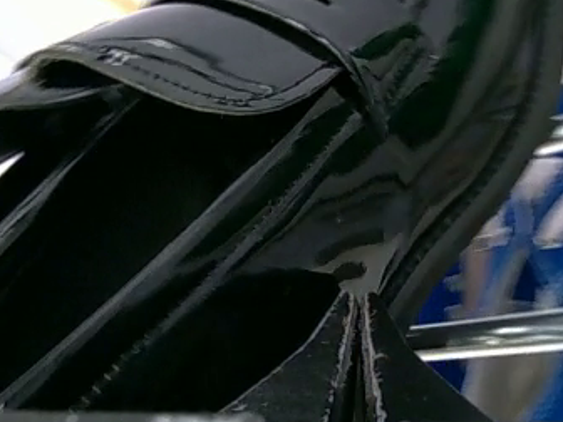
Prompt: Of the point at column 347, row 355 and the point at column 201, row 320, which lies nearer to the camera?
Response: the point at column 347, row 355

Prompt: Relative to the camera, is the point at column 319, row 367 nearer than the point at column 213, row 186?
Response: yes

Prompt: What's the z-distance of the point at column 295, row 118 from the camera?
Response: 13.8cm

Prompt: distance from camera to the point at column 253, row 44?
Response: 14.4cm

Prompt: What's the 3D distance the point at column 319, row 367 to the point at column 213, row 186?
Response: 6.1cm

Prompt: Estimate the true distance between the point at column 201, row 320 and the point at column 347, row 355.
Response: 3.4cm

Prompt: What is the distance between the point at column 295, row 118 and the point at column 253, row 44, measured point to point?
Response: 2.0cm

